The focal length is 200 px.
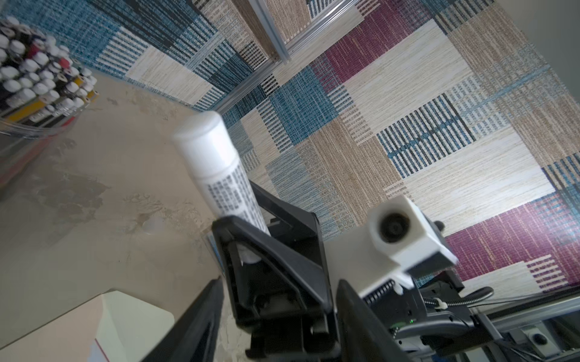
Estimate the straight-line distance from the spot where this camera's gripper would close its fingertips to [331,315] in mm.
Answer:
69

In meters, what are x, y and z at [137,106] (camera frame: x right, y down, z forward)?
(-0.357, -0.163, 0.516)

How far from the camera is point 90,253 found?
0.294 m

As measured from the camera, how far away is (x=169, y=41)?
52.8 cm

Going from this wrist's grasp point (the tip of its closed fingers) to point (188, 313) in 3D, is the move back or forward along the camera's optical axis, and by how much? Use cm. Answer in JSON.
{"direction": "back", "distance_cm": 2.1}

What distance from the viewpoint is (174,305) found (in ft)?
1.179

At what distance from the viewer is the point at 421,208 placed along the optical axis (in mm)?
638

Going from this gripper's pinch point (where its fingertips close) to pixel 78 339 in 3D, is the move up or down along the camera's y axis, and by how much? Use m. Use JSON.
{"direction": "down", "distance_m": 0.135}

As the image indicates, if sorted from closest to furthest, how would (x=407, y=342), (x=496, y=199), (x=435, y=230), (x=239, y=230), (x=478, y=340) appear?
1. (x=239, y=230)
2. (x=435, y=230)
3. (x=478, y=340)
4. (x=407, y=342)
5. (x=496, y=199)

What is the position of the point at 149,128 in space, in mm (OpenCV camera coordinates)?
(-326, -110, 516)

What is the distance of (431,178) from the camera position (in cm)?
62.7

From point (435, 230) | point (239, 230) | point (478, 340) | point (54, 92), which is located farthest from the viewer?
point (478, 340)

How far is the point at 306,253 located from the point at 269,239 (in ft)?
0.172

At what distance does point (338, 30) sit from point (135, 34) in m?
0.617

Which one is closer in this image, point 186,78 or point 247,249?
point 247,249

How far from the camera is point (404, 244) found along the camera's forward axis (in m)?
0.120

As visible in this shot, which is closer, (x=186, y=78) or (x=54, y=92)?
(x=54, y=92)

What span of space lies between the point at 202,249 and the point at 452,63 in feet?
2.789

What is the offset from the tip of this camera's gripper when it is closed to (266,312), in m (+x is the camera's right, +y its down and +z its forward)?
(-0.007, 0.034, 0.040)

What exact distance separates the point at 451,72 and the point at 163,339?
84.1cm

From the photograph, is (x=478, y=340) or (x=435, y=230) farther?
(x=478, y=340)

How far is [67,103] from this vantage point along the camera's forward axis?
0.182m

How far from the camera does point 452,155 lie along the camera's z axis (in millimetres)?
607

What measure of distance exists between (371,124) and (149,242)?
0.687 meters

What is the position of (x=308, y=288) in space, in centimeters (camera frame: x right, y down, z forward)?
(1.8, 6.4, 12.2)

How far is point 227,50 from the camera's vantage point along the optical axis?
648 mm

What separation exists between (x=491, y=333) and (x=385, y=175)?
0.436m
